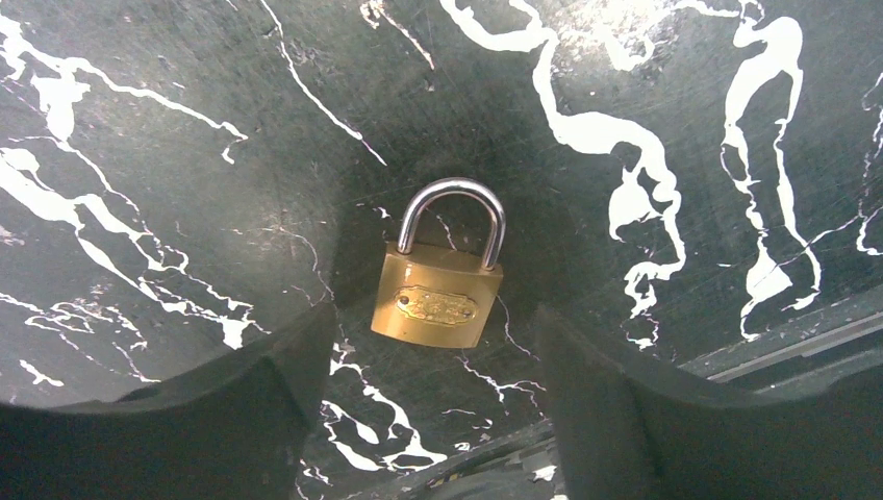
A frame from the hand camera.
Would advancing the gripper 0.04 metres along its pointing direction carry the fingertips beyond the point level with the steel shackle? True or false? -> True
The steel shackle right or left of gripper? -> Right
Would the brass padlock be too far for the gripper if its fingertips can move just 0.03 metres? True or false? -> False
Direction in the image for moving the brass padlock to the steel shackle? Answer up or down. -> Up
